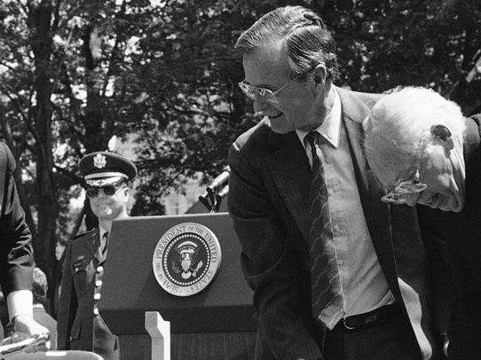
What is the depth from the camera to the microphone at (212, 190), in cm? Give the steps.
Edge pixels: (229, 167), (199, 201)
Real size across the line of sight ~ 18.6 cm
Size in pixels = sqrt((229 - 199)**2 + (201 - 167)**2) = 45 px
Focal length ~ 1340 px
Depth = focal length * real size / size in pixels = 1340 * 18.6 / 45 = 553.9 cm
